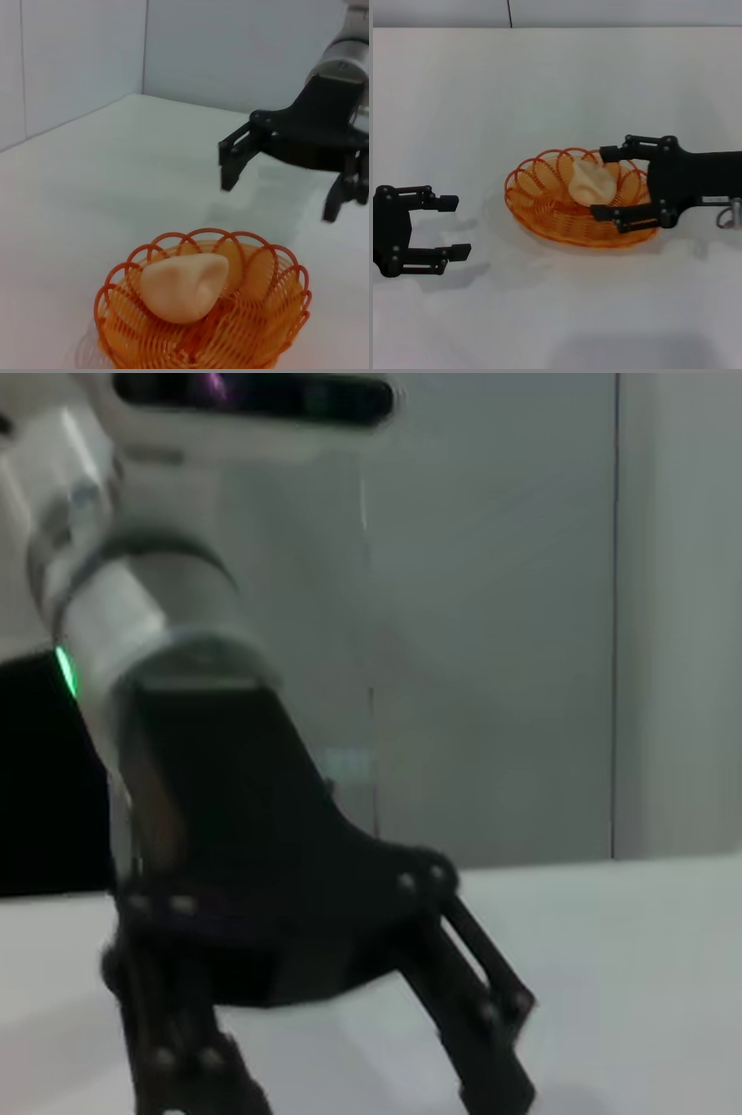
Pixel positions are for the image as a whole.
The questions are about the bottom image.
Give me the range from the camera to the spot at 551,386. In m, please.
1.84 m.
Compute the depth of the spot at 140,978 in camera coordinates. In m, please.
0.33 m.
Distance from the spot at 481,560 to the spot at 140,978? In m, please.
1.61 m.
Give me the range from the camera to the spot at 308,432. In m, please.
0.41 m.
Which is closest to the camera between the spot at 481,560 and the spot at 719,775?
The spot at 719,775.
